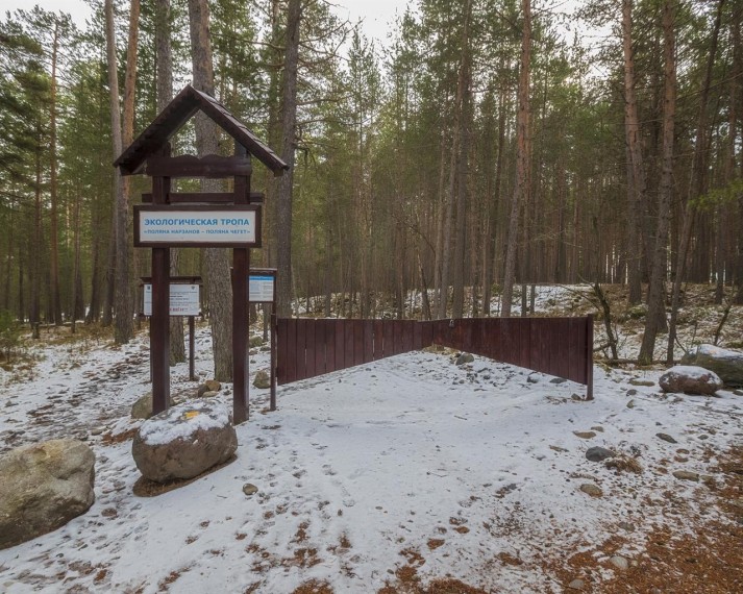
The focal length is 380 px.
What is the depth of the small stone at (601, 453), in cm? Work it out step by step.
Opposite edges: (585, 454), (614, 454)
Real size ≈ 32.6 cm
Size in pixels = 614 − 585 = 29 px
Depth = focal length × real size ÷ size in pixels = 380 × 32.6 ÷ 29 = 427.2 cm
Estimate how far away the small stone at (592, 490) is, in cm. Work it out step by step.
Opposite edges: (580, 484), (602, 494)
Real size ≈ 22.5 cm
Size in pixels = √((602 − 580)² + (494 − 484)²) = 24 px
Depth = focal length × real size ÷ size in pixels = 380 × 22.5 ÷ 24 = 356.2 cm
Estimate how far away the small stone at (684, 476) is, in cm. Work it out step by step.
Opposite edges: (672, 474), (699, 477)
Real size ≈ 26.6 cm
Size in pixels = √((699 − 672)² + (477 − 474)²) = 27 px
Depth = focal length × real size ÷ size in pixels = 380 × 26.6 ÷ 27 = 374.4 cm
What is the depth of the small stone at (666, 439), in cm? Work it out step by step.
Opposite edges: (656, 434), (677, 442)
Real size ≈ 26.8 cm
Size in pixels = √((677 − 656)² + (442 − 434)²) = 22 px
Depth = focal length × real size ÷ size in pixels = 380 × 26.8 ÷ 22 = 462.9 cm
